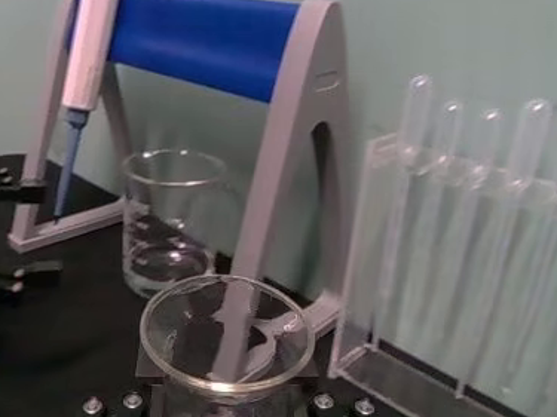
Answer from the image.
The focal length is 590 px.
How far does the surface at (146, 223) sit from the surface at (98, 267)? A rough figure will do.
10 cm
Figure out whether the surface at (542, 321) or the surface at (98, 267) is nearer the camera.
The surface at (542, 321)
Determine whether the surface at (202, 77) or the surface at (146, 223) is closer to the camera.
The surface at (202, 77)
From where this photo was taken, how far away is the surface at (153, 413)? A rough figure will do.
14 cm
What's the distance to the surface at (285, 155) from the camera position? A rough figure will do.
38 cm
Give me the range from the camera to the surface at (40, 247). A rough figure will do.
58 cm
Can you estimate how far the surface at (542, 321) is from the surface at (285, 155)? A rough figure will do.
21 cm
